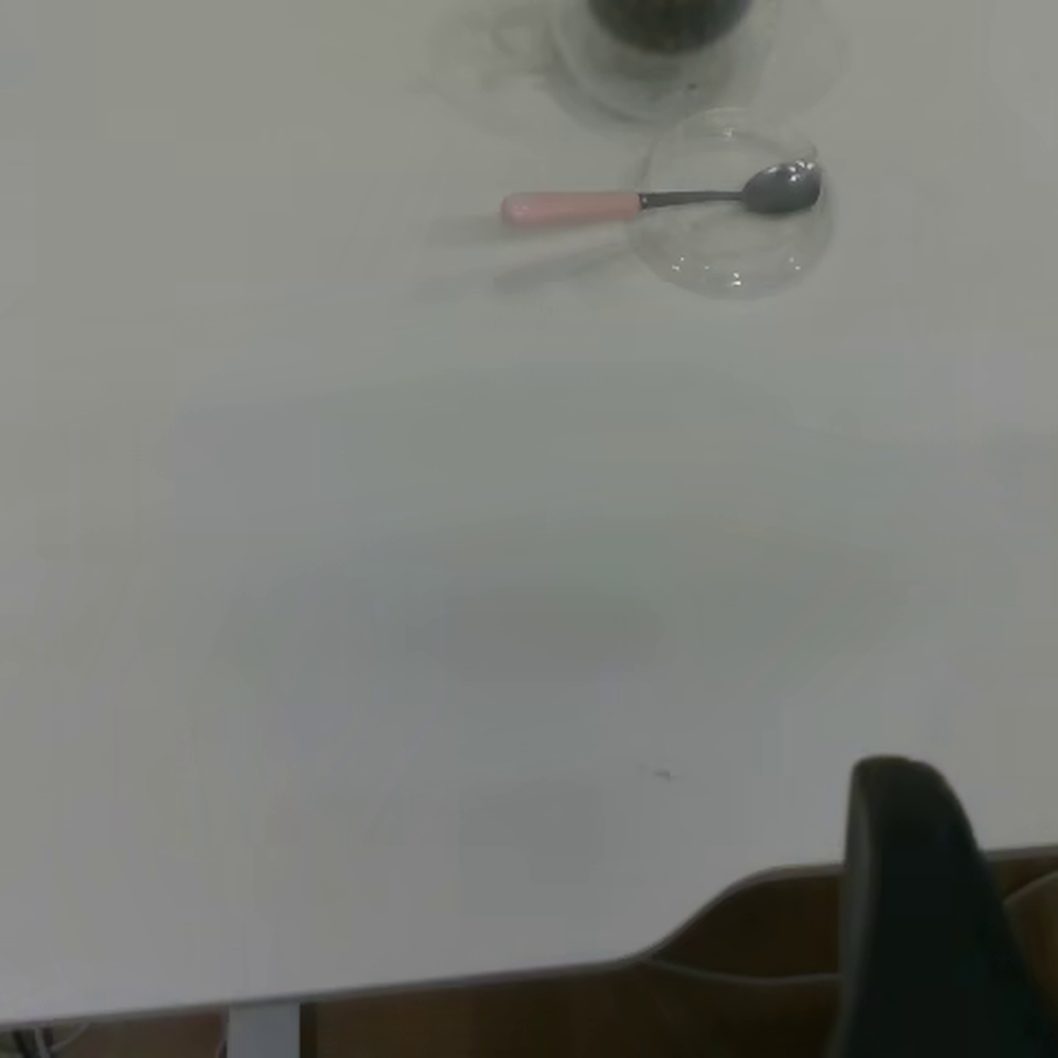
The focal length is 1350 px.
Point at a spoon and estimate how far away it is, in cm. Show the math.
Pixel: (783, 188)
Opposite edges: (509, 221), (822, 184)
Size in the image = sqrt((822 - 509)^2 + (221 - 184)^2) = 315 px
Real size: about 13.4 cm
Distance = focal length * real size / size in the image = 1350 * 13.4 / 315 = 57.4 cm
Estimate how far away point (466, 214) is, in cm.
57.3
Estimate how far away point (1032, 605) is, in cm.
50.5
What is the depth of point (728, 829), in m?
0.47
